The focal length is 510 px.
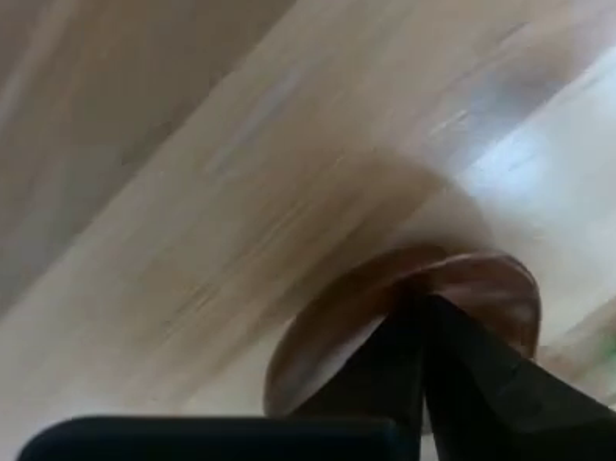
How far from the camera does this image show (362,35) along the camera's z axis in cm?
6.6

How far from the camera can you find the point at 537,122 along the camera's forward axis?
83 mm

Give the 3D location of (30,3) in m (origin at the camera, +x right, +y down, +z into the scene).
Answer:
(-0.029, -0.024, 0.056)

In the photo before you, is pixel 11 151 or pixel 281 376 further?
pixel 281 376

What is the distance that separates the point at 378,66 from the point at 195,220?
1.43 inches

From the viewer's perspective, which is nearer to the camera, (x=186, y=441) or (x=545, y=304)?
(x=186, y=441)

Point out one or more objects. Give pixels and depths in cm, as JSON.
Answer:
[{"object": "dark brown wooden spoon", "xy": [499, 293], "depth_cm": 10.7}]

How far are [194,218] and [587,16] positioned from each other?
67 mm

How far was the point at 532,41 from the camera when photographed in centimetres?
7.2

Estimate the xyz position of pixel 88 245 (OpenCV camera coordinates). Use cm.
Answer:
(-3.2, 0.2, 8.0)

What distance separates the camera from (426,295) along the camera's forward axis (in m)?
0.101

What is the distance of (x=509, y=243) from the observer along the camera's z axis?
0.105m

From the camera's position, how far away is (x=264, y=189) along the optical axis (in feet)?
0.263

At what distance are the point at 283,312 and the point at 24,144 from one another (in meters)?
0.054

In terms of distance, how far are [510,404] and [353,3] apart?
0.053 meters

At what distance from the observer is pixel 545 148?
8.8 cm

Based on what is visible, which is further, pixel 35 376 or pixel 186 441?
pixel 35 376

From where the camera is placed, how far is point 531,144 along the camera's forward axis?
0.086 meters
